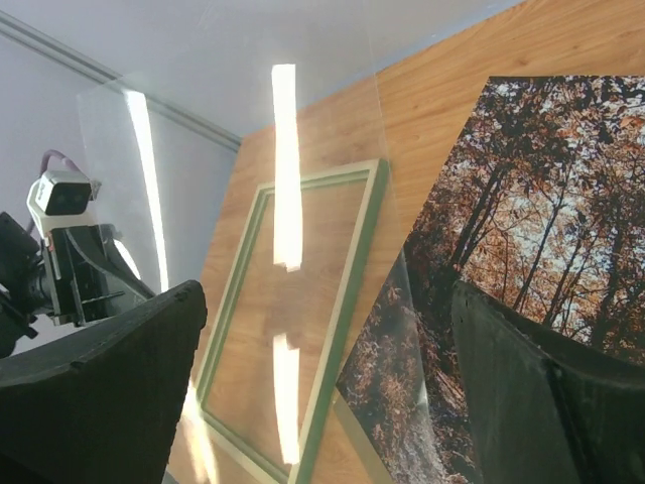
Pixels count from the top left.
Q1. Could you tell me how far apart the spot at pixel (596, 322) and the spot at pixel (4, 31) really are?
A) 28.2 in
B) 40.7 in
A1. B

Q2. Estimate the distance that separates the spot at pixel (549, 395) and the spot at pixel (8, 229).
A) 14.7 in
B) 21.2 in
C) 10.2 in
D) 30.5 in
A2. B

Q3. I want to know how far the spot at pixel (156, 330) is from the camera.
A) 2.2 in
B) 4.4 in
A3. B

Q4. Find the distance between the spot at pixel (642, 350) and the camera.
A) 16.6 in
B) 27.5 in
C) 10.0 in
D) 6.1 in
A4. C

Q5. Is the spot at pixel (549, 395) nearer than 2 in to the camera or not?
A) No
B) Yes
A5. A

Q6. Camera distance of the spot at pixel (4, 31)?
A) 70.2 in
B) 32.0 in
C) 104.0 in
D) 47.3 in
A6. B

